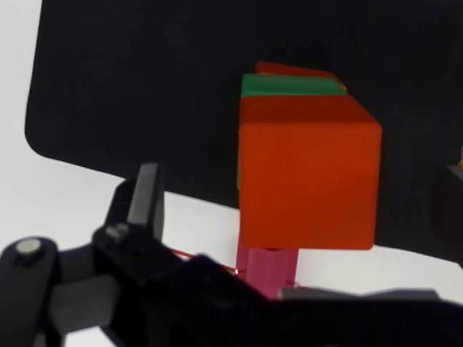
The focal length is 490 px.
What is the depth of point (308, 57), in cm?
31.4
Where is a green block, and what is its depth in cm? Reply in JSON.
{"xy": [292, 84], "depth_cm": 24.1}
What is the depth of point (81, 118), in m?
0.343
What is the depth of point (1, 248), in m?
0.378
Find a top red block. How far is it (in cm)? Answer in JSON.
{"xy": [313, 179], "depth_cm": 17.7}
